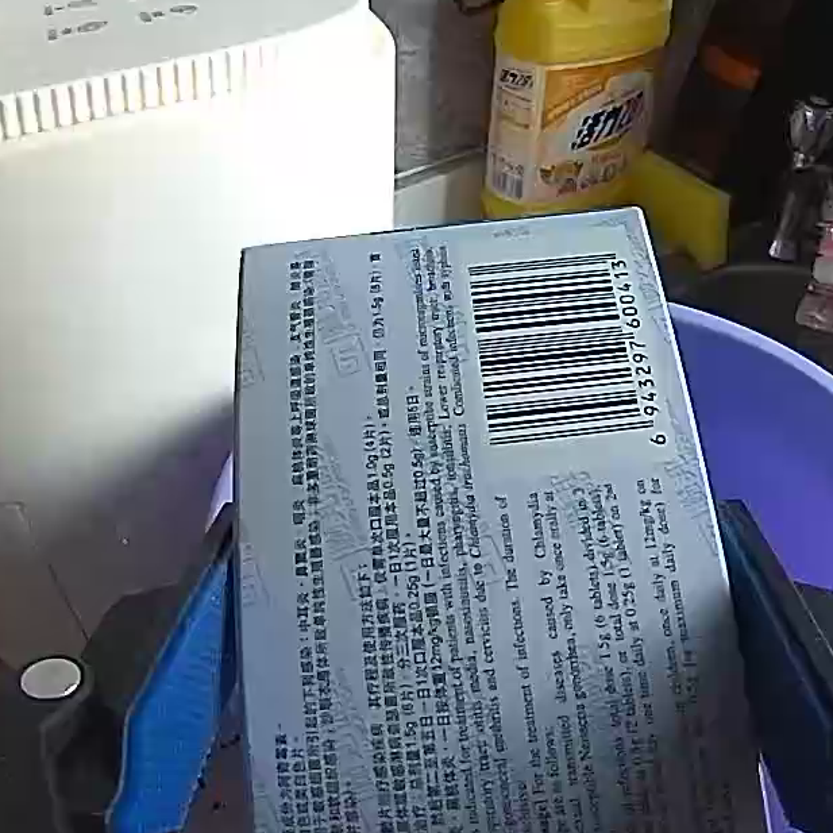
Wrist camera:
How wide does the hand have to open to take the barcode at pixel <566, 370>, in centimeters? 2.2
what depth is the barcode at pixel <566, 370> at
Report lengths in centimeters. 11.2
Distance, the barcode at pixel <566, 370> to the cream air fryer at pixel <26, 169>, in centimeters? 13.4
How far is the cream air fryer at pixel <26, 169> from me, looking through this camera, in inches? 6.6
